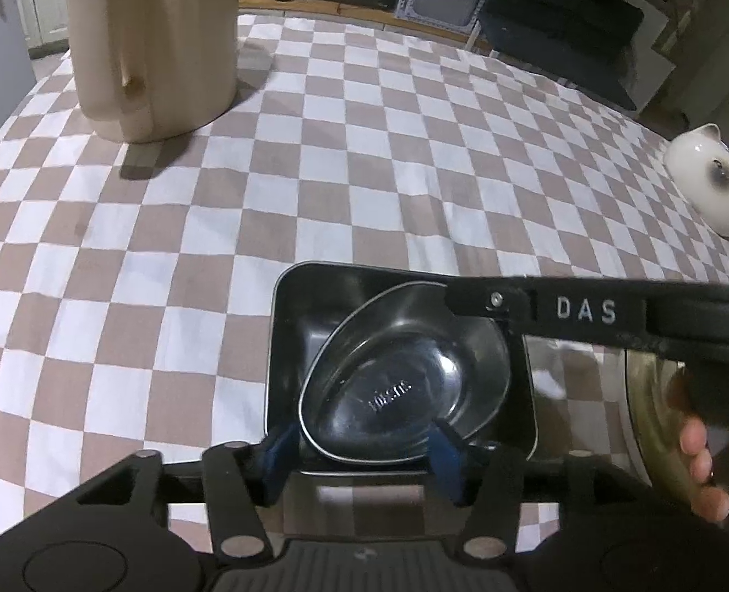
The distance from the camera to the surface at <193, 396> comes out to 0.21 meters.
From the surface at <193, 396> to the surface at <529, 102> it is 0.50 meters.
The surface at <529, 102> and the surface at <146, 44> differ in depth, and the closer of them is the surface at <146, 44>.
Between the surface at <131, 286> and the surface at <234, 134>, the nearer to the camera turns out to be the surface at <131, 286>.
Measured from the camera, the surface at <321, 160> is 0.32 meters away.
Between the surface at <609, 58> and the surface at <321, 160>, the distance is 2.17 meters.
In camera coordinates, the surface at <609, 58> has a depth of 1.60 meters.
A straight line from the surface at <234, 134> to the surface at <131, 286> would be 0.16 meters long.
